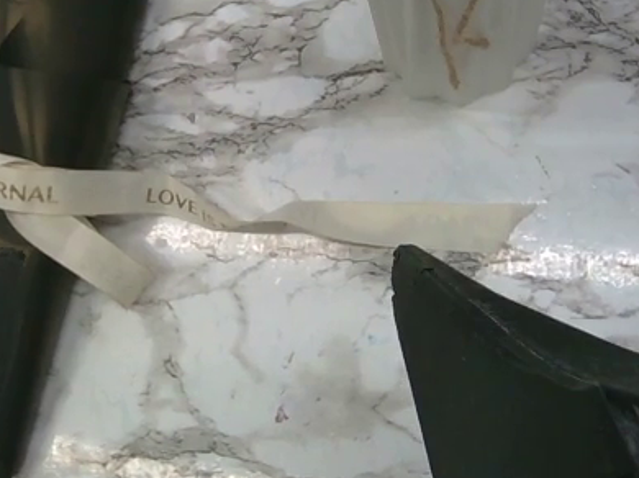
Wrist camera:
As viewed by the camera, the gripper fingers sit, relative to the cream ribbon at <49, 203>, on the right.
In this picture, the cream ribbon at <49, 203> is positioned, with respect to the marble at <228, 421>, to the left.
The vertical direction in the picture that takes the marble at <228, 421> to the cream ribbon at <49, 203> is up.
